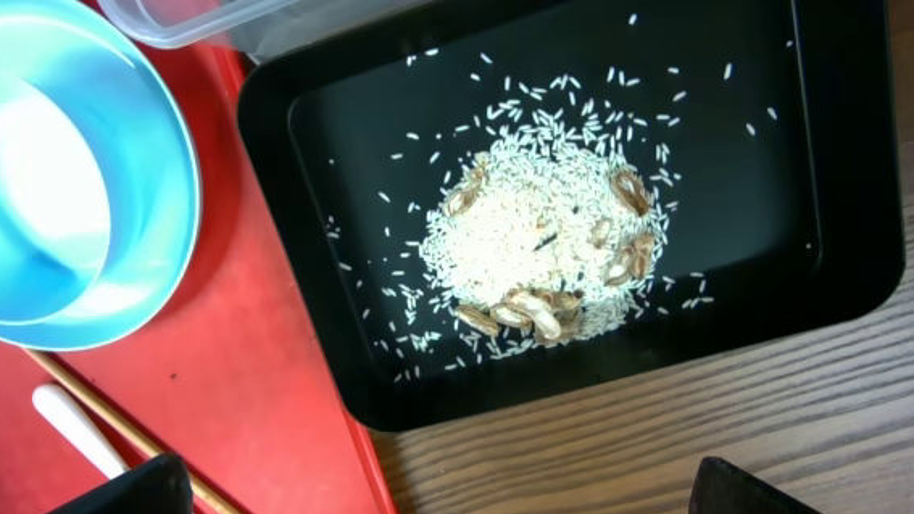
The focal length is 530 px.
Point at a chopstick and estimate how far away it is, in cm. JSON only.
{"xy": [81, 392], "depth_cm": 31.1}
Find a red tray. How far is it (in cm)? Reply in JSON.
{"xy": [216, 377], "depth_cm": 30.9}
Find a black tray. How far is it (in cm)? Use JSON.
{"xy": [787, 226], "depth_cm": 26.8}
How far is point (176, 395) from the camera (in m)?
0.31
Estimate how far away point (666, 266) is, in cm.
27.6
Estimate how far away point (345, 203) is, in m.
0.28
